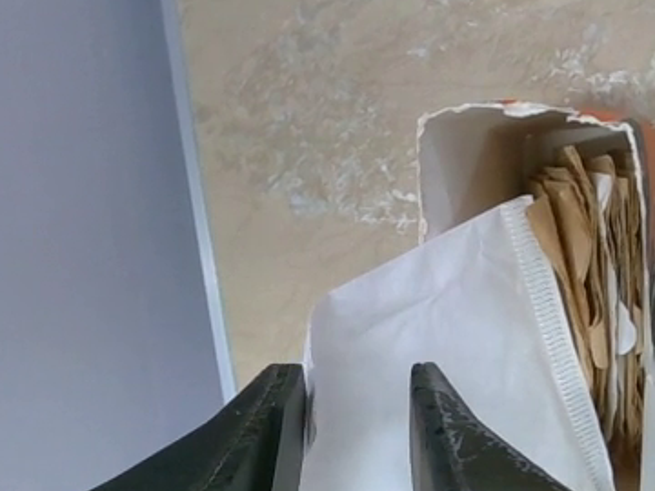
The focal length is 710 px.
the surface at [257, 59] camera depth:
0.365 m.
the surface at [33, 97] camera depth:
0.351 m.
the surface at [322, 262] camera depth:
0.359 m.
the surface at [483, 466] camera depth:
0.086 m.
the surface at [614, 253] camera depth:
0.190 m.
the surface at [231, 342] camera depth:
0.391 m.
